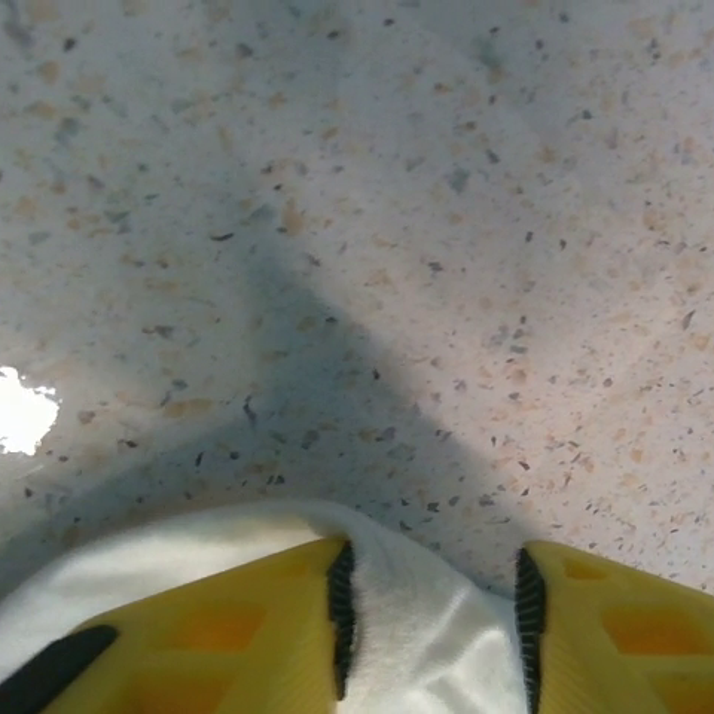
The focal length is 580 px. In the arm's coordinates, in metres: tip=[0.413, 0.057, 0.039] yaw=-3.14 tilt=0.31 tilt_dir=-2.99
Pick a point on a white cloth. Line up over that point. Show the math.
White cloth: at (435, 653)
Spot straight below the gripper: (395, 473)
Gap right in the image ≈ 0.005 m
Gap up in the image ≈ -0.040 m
Image right, in the arm's axes = (cos(yaw), sin(yaw)) = (cos(-3.14), sin(-3.14)) = (-1.000, -0.002)
Image up, in the arm's axes = (-sin(yaw), cos(yaw)) = (0.002, -1.000)
Move = gap right × image right + gap up × image up = 0.005 × (-1.000, -0.002) + (-0.040) × (0.002, -1.000) = (-0.005, 0.040) m
Target = tip + move = (0.413, 0.057) + (-0.005, 0.040) = (0.408, 0.097) m
Distance to move = √((-0.005)² + 0.040²) = 0.040 m
Already lined up (within 0.02 m)? 0.040 ≥ 0.02, so no
